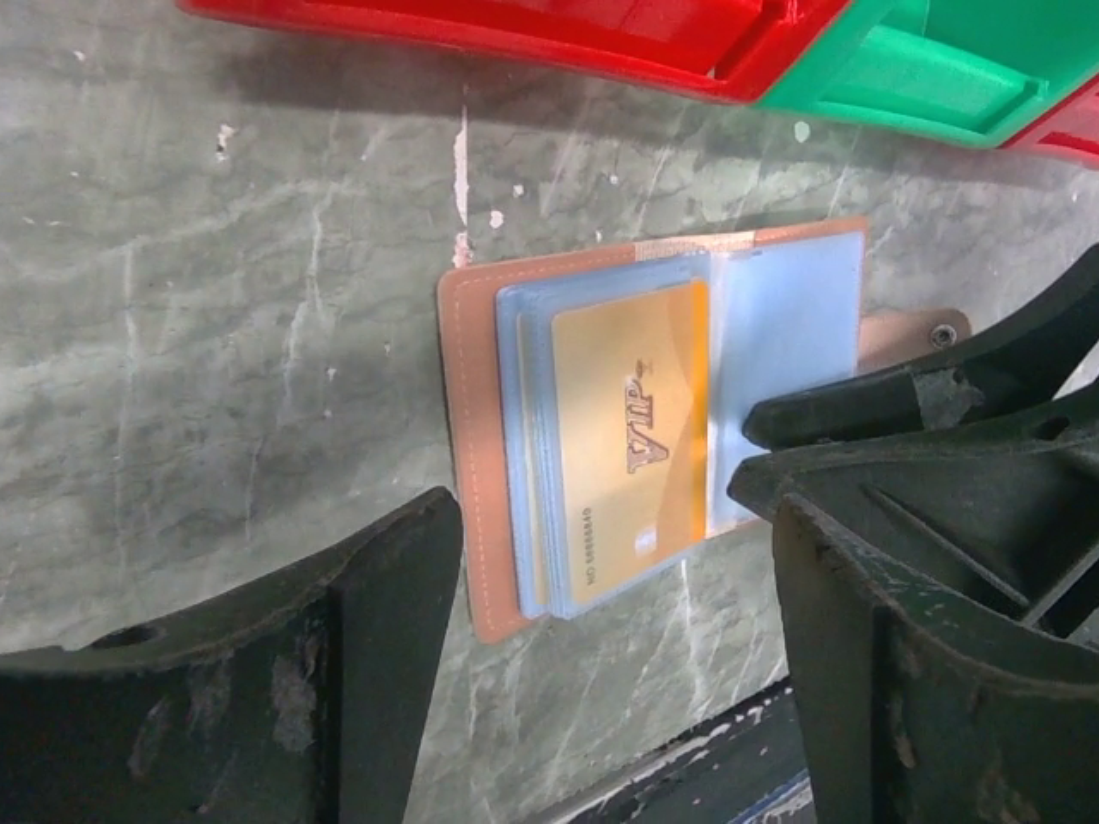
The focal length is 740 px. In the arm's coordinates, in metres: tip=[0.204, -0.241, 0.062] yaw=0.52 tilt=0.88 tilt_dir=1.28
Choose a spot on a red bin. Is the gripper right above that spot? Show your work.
Red bin: pixel (708, 50)
Spot straight below the gripper: (481, 431)
Error right in the image: about 0.040 m
Error up in the image: about 0.088 m
Image right, in the arm's axes = (cos(yaw), sin(yaw)) = (cos(0.52), sin(0.52)) = (0.868, 0.497)
Image up, in the arm's axes = (-sin(yaw), cos(yaw)) = (-0.497, 0.868)
Move = error right * image right + error up * image up = 0.040 * (0.868, 0.497) + 0.088 * (-0.497, 0.868) = (-0.009, 0.096) m
Goal = tip + move = (0.204, -0.241) + (-0.009, 0.096) = (0.195, -0.145) m
Length of the move = sqrt((-0.009)^2 + 0.096^2) = 0.096 m
Lined up (within 0.02 m)? 0.096 >= 0.02, so no
